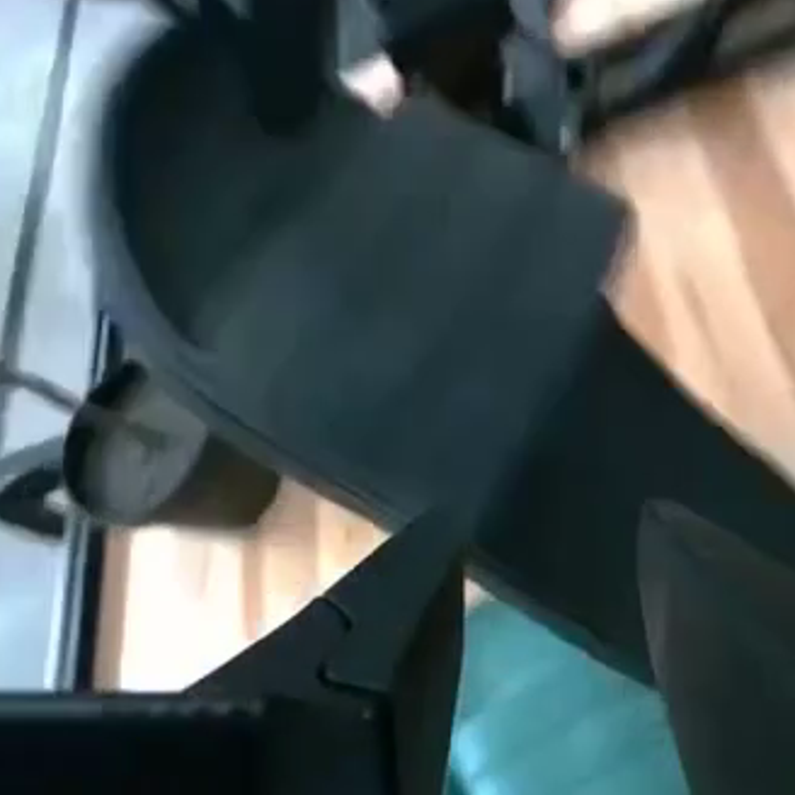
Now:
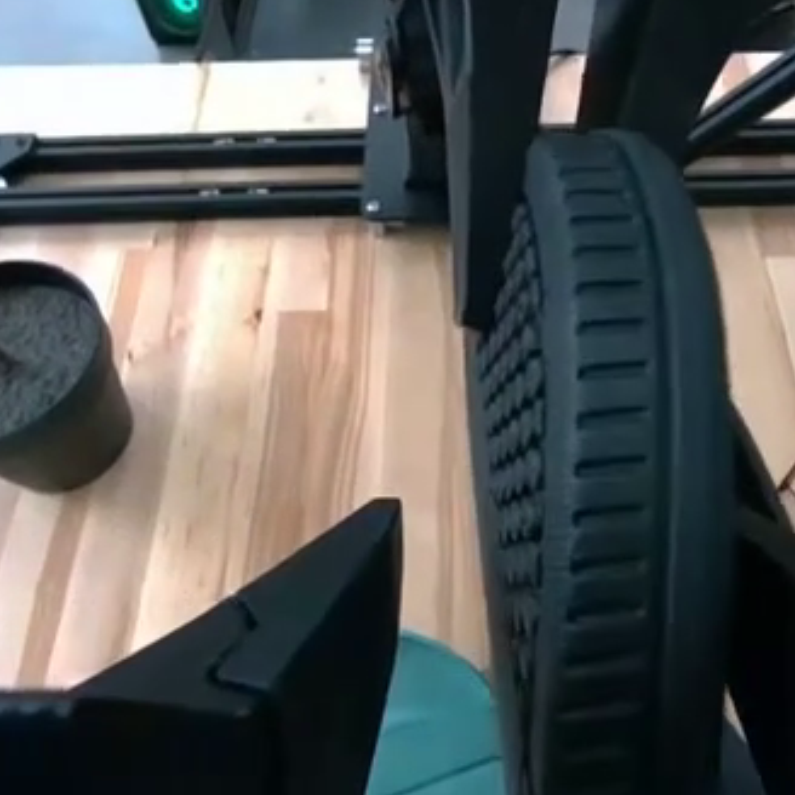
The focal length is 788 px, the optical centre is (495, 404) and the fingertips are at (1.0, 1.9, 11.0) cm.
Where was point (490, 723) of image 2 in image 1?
[608, 669]
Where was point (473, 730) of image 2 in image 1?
[602, 674]
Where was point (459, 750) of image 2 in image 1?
[599, 691]
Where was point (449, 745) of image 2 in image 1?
[590, 687]
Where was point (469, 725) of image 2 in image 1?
[596, 671]
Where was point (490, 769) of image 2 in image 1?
[630, 703]
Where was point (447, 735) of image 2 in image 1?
[584, 679]
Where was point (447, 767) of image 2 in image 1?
[592, 706]
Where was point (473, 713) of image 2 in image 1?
[590, 662]
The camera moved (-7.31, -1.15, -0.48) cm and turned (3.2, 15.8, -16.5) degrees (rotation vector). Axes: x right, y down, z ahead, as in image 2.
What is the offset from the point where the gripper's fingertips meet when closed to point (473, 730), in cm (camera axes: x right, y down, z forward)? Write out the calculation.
Match in image 1: (602, 674)
Lens distortion: small
Corrected for the turn = (602, 674) rotated by (-3.2, -15.8, 16.5) degrees = (295, 716)
Parallax in x = 295 - 473 = -178 px
Pixels from centre = 295 - 495 = -200 px
Depth = (focal length * move right - pixels from centre * move ahead) / parallax = (788 * (-7.31) - (-200) * (-0.48)) / (-178) = (-5760.28 - 96) / (-178) = -5856.28 / (-178) = 32.9 cm
Right of the camera = (x - centre x) * depth / focal length = (473 - 495) * 32.9 / 788 = -0.9 cm
Down from the camera = (y - centre y) * depth / focal length = (730 - 404) * 32.9 / 788 = 13.6 cm
From the fingertips = (right, down, depth) - fingertips = (-0.9, 13.6, 32.9) - (1.0, 1.9, 11.0) = (-1.9, 11.7, 21.9) cm
Is that point where the fingertips would close? no
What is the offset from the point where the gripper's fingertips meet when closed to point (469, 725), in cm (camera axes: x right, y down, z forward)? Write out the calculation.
Match in image 1: (596, 671)
Lens distortion: small
Corrected for the turn = (596, 671) rotated by (-3.2, -15.8, 16.5) degrees = (290, 712)
Parallax in x = 290 - 469 = -179 px
Pixels from centre = 290 - 495 = -205 px
Depth = (focal length * move right - pixels from centre * move ahead) / parallax = (788 * (-7.31) - (-205) * (-0.48)) / (-179) = (-5760.28 - 98.4) / (-179) = -5858.68 / (-179) = 32.7 cm
Right of the camera = (x - centre x) * depth / focal length = (469 - 495) * 32.7 / 788 = -1.1 cm
Down from the camera = (y - centre y) * depth / focal length = (725 - 404) * 32.7 / 788 = 13.3 cm
From the fingertips = (right, down, depth) - fingertips = (-1.1, 13.3, 32.7) - (1.0, 1.9, 11.0) = (-2.1, 11.4, 21.7) cm
Is that point where the fingertips would close? no
